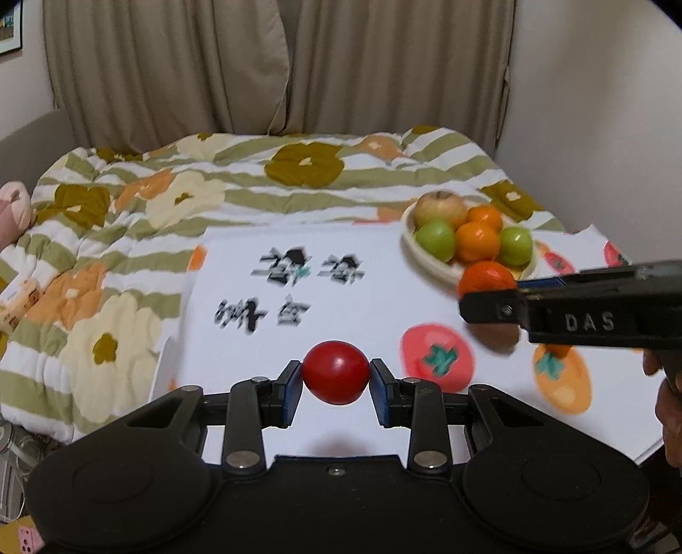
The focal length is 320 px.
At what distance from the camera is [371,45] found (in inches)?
40.45

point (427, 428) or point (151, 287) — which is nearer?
point (427, 428)

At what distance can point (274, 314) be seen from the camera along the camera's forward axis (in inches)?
12.83

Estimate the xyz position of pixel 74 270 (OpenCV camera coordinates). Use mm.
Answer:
(-702, -67, 636)

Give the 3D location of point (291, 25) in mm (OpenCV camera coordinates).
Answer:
(-174, -1043, 888)

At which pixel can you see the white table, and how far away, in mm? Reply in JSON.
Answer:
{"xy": [239, 273], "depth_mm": 368}

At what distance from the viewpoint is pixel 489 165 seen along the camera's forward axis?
1017mm

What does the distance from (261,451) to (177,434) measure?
23mm

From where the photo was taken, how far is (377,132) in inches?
52.45

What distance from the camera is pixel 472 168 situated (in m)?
1.027

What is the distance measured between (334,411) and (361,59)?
1384 millimetres

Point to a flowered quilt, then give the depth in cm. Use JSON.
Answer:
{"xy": [128, 222], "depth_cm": 76.2}

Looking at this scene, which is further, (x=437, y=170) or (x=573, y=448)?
(x=437, y=170)

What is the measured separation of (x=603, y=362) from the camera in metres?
0.284

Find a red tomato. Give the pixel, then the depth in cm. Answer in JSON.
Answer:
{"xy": [336, 372], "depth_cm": 13.3}

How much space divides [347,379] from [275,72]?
1.208 meters

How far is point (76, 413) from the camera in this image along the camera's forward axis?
43.3 cm

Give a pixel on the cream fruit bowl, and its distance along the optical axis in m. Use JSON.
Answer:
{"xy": [420, 252], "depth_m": 0.356}

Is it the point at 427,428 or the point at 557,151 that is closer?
the point at 427,428

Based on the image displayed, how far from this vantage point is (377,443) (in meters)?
0.234

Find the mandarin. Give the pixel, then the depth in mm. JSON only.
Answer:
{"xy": [486, 278], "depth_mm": 172}

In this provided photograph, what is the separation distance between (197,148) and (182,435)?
1325 millimetres
